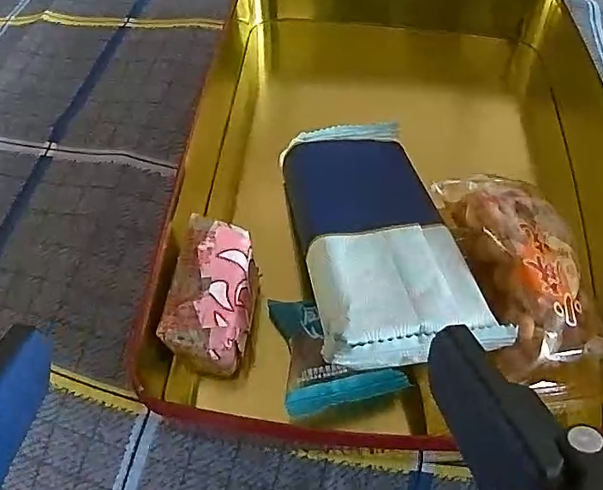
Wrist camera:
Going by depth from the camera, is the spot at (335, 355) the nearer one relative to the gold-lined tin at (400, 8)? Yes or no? yes
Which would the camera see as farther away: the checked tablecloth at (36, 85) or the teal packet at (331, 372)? the checked tablecloth
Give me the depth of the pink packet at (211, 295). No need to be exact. 18 cm
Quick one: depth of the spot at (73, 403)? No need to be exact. 19 cm
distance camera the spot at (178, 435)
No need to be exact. 18 cm
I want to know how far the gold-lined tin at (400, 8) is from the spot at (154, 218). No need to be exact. 18 cm
